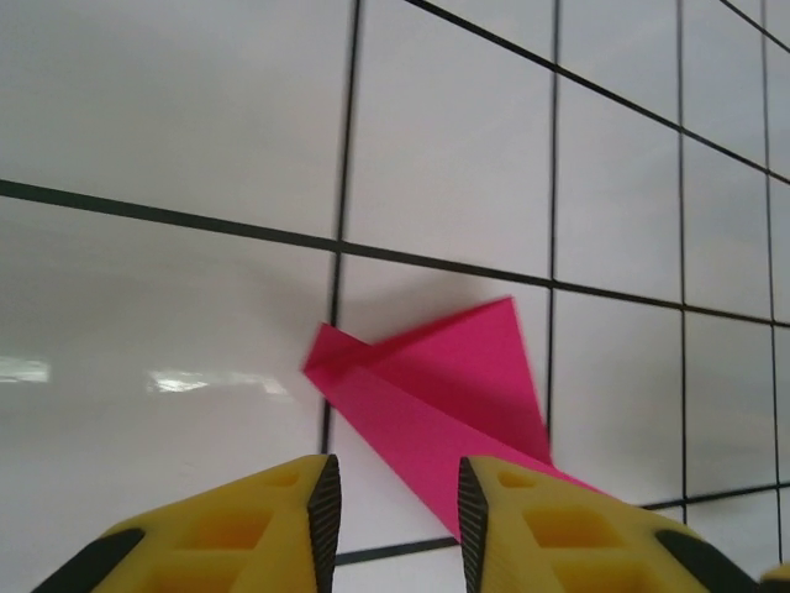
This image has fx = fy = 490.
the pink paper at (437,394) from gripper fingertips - 7 cm
